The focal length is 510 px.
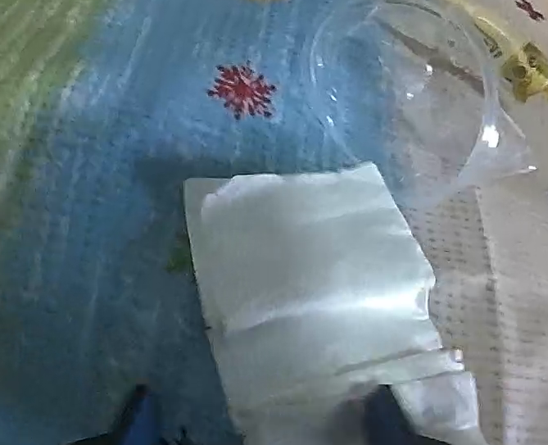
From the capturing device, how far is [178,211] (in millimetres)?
140

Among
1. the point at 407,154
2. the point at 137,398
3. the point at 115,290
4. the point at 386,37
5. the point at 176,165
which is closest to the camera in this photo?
the point at 137,398

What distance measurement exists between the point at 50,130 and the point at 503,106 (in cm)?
17.8

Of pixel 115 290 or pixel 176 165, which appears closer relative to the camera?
pixel 115 290

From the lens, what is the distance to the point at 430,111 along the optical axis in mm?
186

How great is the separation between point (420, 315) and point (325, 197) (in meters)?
0.043

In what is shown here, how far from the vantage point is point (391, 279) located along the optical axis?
0.431 feet

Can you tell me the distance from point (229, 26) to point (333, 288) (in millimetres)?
108

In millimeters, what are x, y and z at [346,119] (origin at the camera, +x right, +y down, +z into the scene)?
(25, -36, 171)

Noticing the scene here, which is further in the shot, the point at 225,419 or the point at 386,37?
the point at 386,37

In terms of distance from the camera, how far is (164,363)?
12.1 cm

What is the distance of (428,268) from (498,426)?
0.172 feet

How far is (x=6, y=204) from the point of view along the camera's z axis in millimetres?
126

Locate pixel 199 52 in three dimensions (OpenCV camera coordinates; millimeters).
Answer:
(-25, -60, 168)

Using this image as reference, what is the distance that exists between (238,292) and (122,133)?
0.061 m

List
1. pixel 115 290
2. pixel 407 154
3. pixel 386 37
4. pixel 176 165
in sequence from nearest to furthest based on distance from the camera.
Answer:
pixel 115 290 → pixel 176 165 → pixel 407 154 → pixel 386 37

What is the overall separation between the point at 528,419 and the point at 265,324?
0.089m

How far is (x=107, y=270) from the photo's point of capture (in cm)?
12.7

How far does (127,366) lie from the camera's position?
118 millimetres

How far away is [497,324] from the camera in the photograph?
147mm

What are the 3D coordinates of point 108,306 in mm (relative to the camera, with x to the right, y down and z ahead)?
(-42, 21, 123)

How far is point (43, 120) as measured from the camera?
14.1 cm
